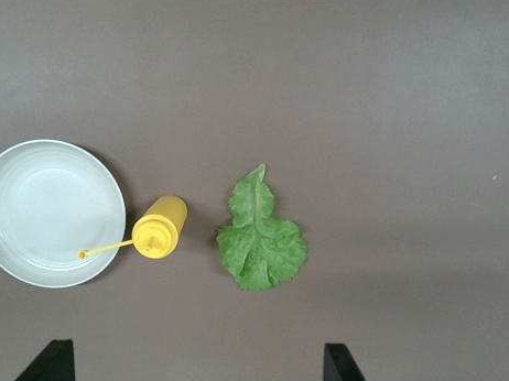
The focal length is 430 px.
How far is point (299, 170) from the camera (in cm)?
57.6
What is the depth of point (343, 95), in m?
0.561
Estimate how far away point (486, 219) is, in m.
0.588
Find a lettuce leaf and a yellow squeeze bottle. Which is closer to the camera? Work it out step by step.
Lettuce leaf: pixel (263, 250), depth ≈ 57.3 cm
Yellow squeeze bottle: pixel (158, 229), depth ≈ 43.3 cm
Compare the depths: 43.3 < 57.3
Answer: yellow squeeze bottle
